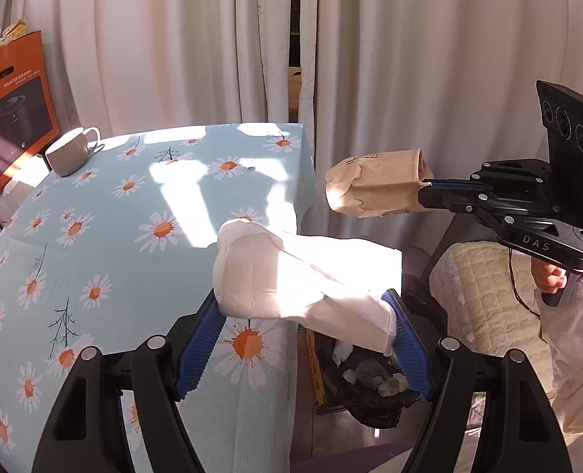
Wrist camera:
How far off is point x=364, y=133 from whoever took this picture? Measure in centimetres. 74
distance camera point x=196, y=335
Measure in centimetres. 8
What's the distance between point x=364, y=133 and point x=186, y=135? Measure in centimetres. 55
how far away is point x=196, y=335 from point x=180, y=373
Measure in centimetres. 2
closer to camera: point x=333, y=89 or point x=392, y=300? point x=392, y=300
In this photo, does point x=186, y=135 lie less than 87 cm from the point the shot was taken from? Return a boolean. true
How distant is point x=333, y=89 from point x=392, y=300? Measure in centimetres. 69
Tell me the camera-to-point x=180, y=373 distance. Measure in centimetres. 7
